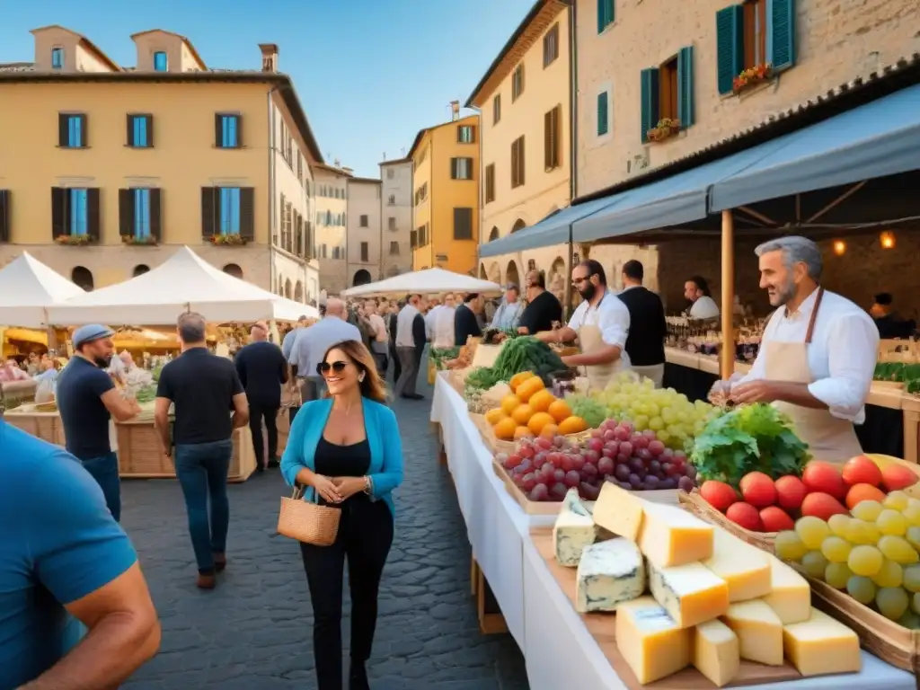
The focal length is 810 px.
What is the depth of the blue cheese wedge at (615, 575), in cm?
197.8
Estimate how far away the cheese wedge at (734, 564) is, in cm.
179.6
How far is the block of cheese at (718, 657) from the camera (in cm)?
167.9
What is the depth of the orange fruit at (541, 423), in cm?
389.5
